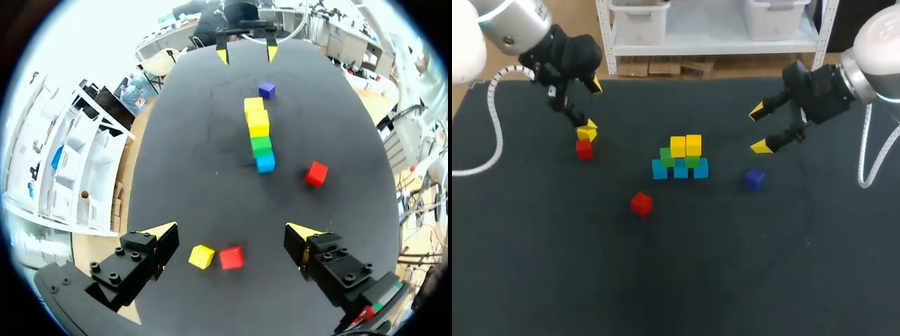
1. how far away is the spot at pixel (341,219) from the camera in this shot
Approx. 20.8 centimetres.
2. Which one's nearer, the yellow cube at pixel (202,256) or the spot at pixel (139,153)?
The yellow cube at pixel (202,256).
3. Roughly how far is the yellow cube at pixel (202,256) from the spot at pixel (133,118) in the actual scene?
Approx. 212.8 centimetres.
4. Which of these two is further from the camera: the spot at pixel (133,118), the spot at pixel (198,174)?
The spot at pixel (133,118).
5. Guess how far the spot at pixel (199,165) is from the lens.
Approx. 30.5 centimetres.
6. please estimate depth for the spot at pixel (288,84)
Approx. 34.2 centimetres.
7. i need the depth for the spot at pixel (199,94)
Approx. 39.1 centimetres.
